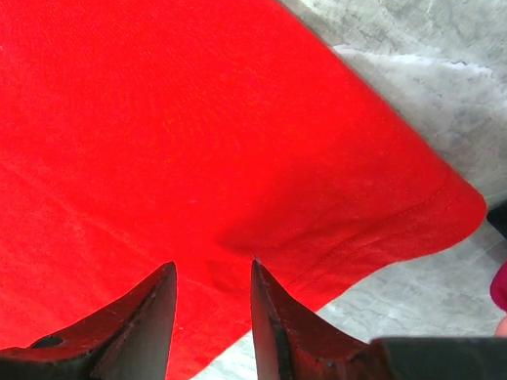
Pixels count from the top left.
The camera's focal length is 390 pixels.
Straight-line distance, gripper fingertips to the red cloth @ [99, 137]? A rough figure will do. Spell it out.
Three inches.
